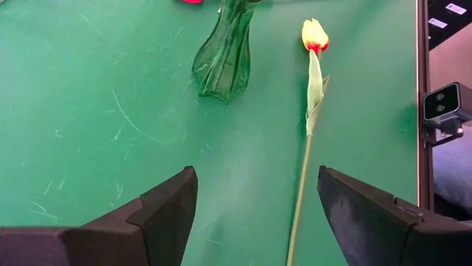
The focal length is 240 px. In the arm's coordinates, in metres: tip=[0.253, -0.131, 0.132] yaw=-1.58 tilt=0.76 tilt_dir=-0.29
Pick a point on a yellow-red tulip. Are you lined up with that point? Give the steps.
Yellow-red tulip: pixel (314, 36)
Going straight down, the gripper lands at: (212, 205)
Error right in the image ≈ 0.119 m
Error up in the image ≈ 0.209 m
Image right, in the arm's axes = (cos(yaw), sin(yaw)) = (cos(-1.58), sin(-1.58)) = (-0.009, -1.000)
Image up, in the arm's axes = (-sin(yaw), cos(yaw)) = (1.000, -0.009)
Move = error right × image right + error up × image up = 0.119 × (-0.009, -1.000) + 0.209 × (1.000, -0.009) = (0.208, -0.121) m
New position = tip + move = (0.253, -0.131) + (0.208, -0.121) = (0.461, -0.252) m
Length of the move = √(0.208² + (-0.121)²) = 0.241 m
Lined up (within 0.02 m)? 0.241 ≥ 0.02, so no
